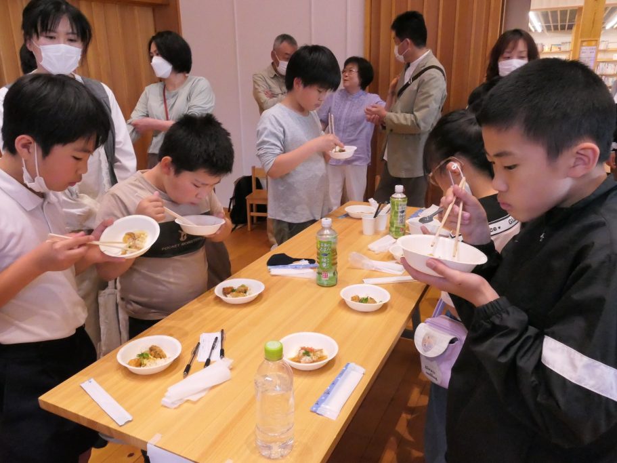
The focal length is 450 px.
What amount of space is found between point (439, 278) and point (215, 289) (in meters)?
0.85

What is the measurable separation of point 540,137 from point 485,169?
29.9 inches

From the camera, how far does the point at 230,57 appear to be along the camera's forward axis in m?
5.13

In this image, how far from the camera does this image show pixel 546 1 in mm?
6258

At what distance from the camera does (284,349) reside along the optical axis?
4.16 ft

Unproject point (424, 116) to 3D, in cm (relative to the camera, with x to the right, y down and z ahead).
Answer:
(81, -80, 314)

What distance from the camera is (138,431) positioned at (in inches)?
38.7

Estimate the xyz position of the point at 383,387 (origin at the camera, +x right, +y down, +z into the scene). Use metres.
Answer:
(0.41, 0.85, 2.45)

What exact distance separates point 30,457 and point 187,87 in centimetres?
258

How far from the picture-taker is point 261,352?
1.27 metres

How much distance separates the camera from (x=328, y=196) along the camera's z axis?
2.55 m

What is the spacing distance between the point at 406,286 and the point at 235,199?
11.8 ft

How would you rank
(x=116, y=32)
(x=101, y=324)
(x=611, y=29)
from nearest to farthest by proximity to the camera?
(x=101, y=324)
(x=116, y=32)
(x=611, y=29)

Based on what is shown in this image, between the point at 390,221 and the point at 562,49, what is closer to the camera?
the point at 390,221

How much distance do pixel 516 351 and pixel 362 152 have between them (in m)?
3.34

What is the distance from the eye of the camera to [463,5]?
397 centimetres

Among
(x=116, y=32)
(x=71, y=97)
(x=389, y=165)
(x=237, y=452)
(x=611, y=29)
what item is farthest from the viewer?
(x=611, y=29)

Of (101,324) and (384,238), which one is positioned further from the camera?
(384,238)

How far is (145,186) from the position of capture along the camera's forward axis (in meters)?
1.63

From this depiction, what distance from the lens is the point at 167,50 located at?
307cm

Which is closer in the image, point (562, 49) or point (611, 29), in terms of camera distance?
point (562, 49)

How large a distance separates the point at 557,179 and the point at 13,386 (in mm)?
1423

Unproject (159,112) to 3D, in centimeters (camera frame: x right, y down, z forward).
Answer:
(-108, -86, 323)
